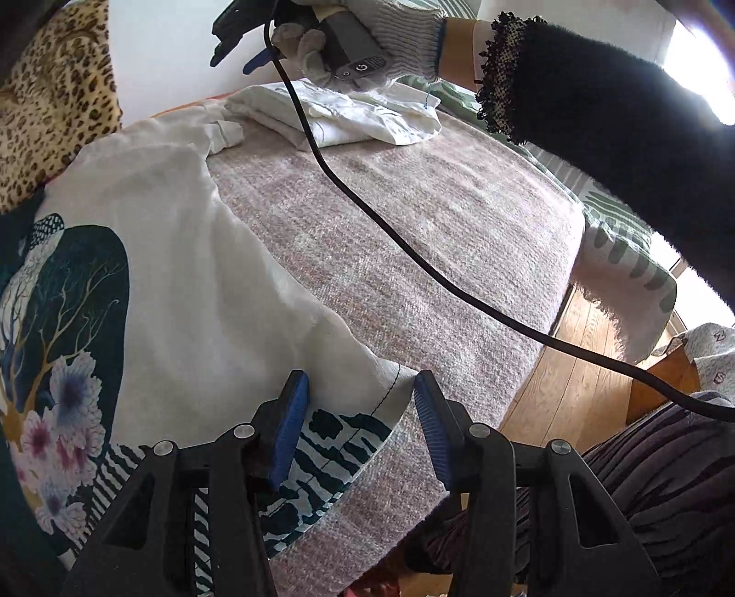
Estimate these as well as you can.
How far off is point column 197, row 198 from the bed at column 413, row 220 in cm? Return JSON.
=> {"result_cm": 17.5}
distance from point column 536, row 222 to point column 283, row 121 in cm? Return JSON.
=> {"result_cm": 29.4}
At what distance from the camera does the bed at column 413, row 220 appear in cm? Return JSON.
=> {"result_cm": 20.9}
How far from point column 354, row 522 is point column 356, row 237 in cm? Return JSON.
=> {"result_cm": 16.7}
How far does point column 504, row 403 lie from the point of view of this shot in cm? Return JSON.
=> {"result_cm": 13.9}
Does point column 354, row 522 lie farther from the camera than point column 379, row 301? Return JSON.
=> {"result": false}
How far away does point column 536, row 222 sit from the point where this was shot in cm? Return JSON.
=> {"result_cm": 25.9}
depth of point column 356, row 237
(Unit: cm) Return JSON.
=> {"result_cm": 18.8}
